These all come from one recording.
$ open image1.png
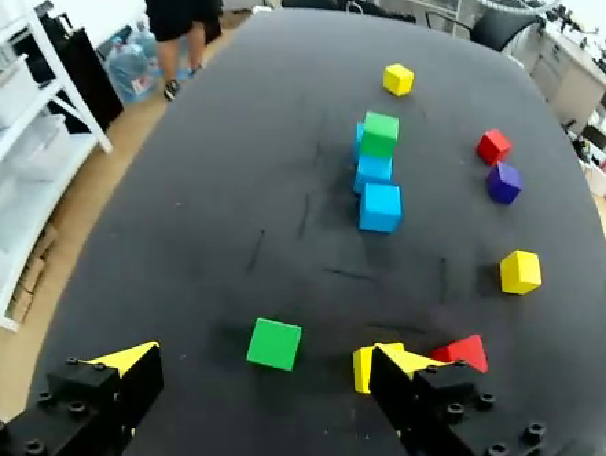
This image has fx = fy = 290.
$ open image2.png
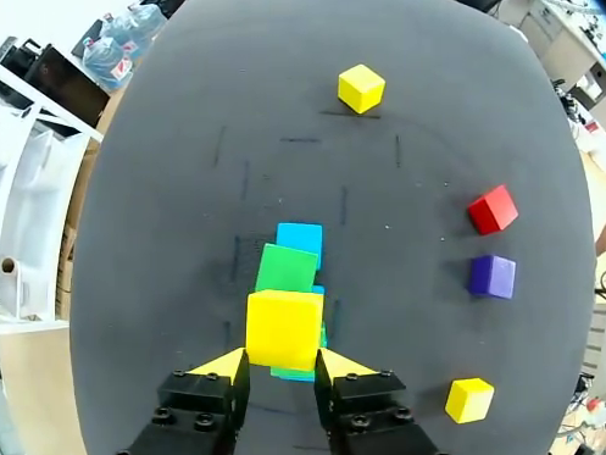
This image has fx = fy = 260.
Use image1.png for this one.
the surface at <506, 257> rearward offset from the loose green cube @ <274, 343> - 0.064 meters
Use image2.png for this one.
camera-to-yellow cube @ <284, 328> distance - 0.102 meters
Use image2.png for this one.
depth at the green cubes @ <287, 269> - 0.138 meters
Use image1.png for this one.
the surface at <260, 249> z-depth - 0.240 meters
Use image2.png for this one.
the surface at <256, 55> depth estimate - 0.251 meters
